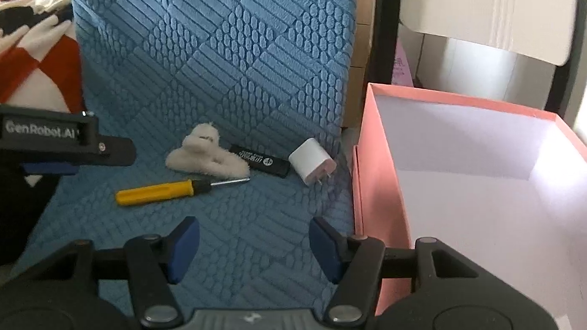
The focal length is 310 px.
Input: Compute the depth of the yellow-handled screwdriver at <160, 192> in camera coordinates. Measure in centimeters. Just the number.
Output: 35.0
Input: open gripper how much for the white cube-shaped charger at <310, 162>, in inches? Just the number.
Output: 1.7
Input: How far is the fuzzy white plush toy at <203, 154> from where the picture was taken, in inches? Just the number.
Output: 14.7
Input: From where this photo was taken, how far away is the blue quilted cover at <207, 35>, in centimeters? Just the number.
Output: 34.1
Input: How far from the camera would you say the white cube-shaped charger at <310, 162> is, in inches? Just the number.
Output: 14.5
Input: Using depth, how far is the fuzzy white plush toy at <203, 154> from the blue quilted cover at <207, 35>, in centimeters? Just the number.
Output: 14.1
